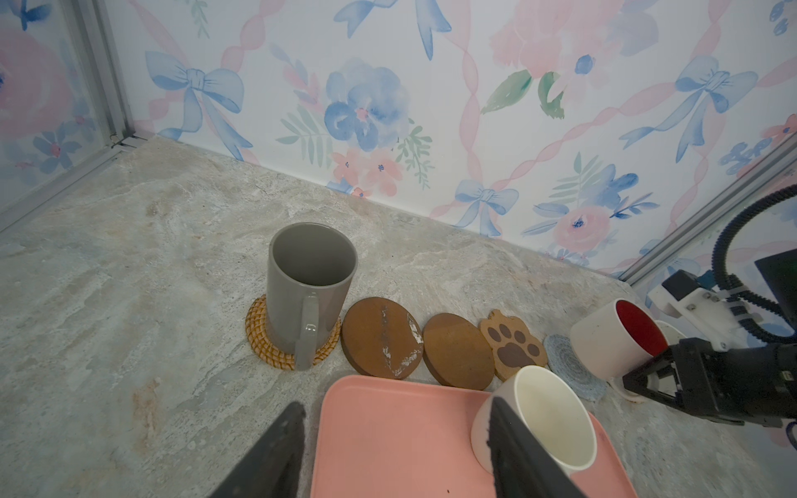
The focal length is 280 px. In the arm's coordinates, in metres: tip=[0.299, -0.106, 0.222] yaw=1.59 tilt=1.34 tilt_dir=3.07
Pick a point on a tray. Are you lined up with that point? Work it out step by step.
Tray: pixel (410, 410)
Spot straight below the gripper: below the image
Offset right in the image ≈ 0.100 m
Offset up in the image ≈ 0.092 m
Image right, in the arm's axes = (cos(yaw), sin(yaw)) = (cos(1.59), sin(1.59)) = (-0.019, 1.000)
Image up, in the arm's axes = (-sin(yaw), cos(yaw)) = (-1.000, -0.019)
Move = offset right × image right + offset up × image up = 0.100 × (-0.019, 1.000) + 0.092 × (-1.000, -0.019) = (-0.094, 0.098) m
New position = tip + move = (0.299, -0.106) + (-0.094, 0.098) = (0.205, -0.008) m
Distance to move = √((-0.094)² + 0.098²) = 0.136 m
Lined up (within 0.02 m)? 0.136 ≥ 0.02, so no
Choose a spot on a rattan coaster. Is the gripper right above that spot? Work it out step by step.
Rattan coaster: pixel (258, 332)
Spot straight below the gripper: below the image
Offset right in the image ≈ -0.080 m
Offset up in the image ≈ 0.146 m
Image right, in the arm's axes = (cos(yaw), sin(yaw)) = (cos(1.59), sin(1.59)) = (-0.019, 1.000)
Image up, in the arm's axes = (-sin(yaw), cos(yaw)) = (-1.000, -0.019)
Move = offset right × image right + offset up × image up = -0.080 × (-0.019, 1.000) + 0.146 × (-1.000, -0.019) = (-0.144, -0.083) m
New position = tip + move = (0.299, -0.106) + (-0.144, -0.083) = (0.155, -0.189) m
Distance to move = √((-0.144)² + (-0.083)²) = 0.166 m
Lined up (within 0.02 m)? 0.166 ≥ 0.02, so no
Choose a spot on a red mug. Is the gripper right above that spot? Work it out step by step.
Red mug: pixel (612, 340)
Spot straight below the gripper: below the image
Offset right in the image ≈ 0.344 m
Offset up in the image ≈ 0.162 m
Image right, in the arm's axes = (cos(yaw), sin(yaw)) = (cos(1.59), sin(1.59)) = (-0.019, 1.000)
Image up, in the arm's axes = (-sin(yaw), cos(yaw)) = (-1.000, -0.019)
Move = offset right × image right + offset up × image up = 0.344 × (-0.019, 1.000) + 0.162 × (-1.000, -0.019) = (-0.169, 0.341) m
New position = tip + move = (0.299, -0.106) + (-0.169, 0.341) = (0.130, 0.235) m
Distance to move = √((-0.169)² + 0.341²) = 0.381 m
Lined up (within 0.02 m)? 0.381 ≥ 0.02, so no
